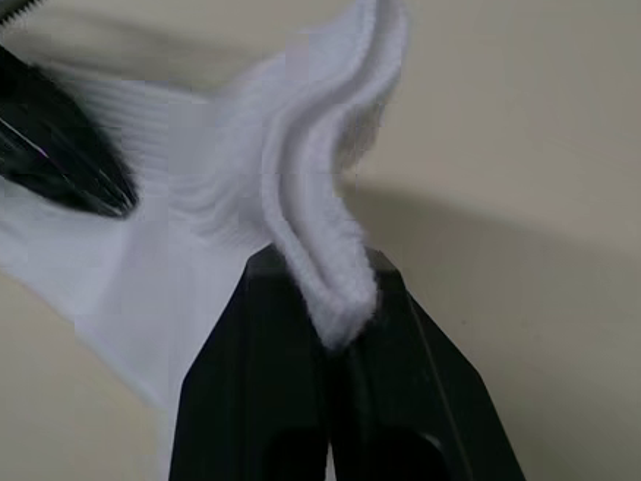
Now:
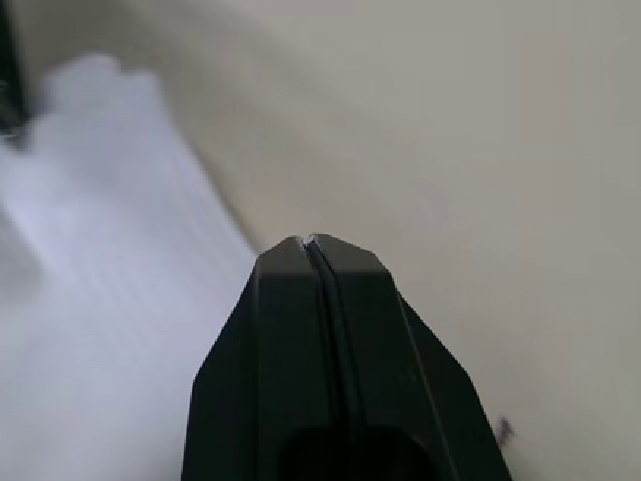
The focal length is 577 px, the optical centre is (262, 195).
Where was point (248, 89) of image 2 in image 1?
[148, 17]
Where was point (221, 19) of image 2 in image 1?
out of view
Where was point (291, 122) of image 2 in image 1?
[183, 23]
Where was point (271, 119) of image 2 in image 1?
[169, 26]
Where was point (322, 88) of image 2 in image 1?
out of view
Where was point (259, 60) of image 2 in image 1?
out of view
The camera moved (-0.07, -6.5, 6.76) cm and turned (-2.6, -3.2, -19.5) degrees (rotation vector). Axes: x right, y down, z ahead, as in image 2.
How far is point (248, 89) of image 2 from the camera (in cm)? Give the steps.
In image 1: (148, 17)
Lens distortion: small
With the camera's turn undone = (148, 17) rotated by (2.6, 3.2, 19.5) degrees = (250, -33)
Parallax in y = -33 - 89 = -122 px
Pixels from centre = -33 - 195 = -228 px
Depth = (focal length * move down - pixels from centre * move ahead) / parallax = (577 * (-6.5) - (-228) * 6.76) / (-122) = (-3750.5 - (-1541.28)) / (-122) = -2209.22 / (-122) = 18.1 cm
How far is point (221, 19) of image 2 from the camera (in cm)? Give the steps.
In image 1: out of view, so can't triangulate
Depth by eye ≈ 19.9 cm
